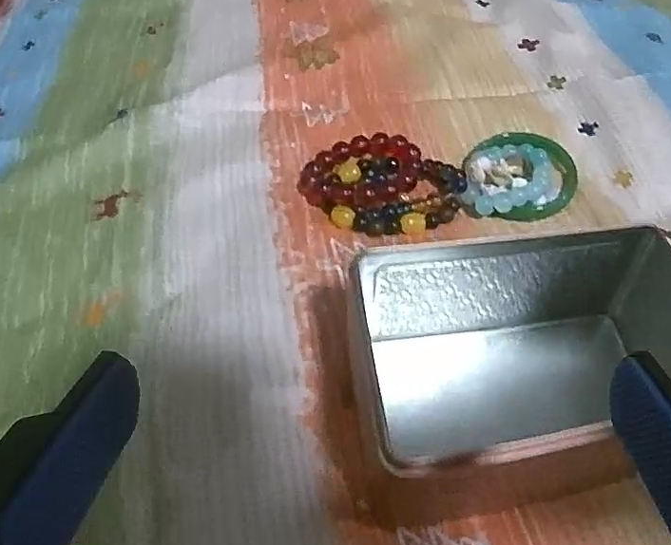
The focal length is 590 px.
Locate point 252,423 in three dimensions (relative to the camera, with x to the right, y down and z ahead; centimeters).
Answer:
(-3.7, 6.7, 25.0)

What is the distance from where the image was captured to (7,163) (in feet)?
1.21

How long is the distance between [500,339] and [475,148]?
15.2cm

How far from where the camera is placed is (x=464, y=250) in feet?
0.76

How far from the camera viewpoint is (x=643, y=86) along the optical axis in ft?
1.37

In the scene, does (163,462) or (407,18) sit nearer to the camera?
(163,462)

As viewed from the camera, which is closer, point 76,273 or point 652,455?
point 652,455

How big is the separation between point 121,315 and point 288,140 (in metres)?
0.17

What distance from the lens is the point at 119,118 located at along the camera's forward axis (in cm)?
39.2

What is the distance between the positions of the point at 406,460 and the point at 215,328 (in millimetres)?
138

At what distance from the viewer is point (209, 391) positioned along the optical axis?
25.9 cm

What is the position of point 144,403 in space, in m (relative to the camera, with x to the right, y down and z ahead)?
(-0.087, 0.061, 0.252)

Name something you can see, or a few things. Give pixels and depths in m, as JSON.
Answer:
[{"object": "empty silver metal tin", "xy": [535, 341], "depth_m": 0.276}, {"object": "striped cloth", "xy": [60, 236], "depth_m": 0.326}]

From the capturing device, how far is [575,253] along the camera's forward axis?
24.1 centimetres

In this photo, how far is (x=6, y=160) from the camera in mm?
371

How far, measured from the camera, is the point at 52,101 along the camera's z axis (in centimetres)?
42.5

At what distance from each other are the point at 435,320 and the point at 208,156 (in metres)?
0.19

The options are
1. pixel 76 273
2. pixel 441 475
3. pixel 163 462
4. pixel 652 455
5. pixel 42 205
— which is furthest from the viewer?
pixel 42 205
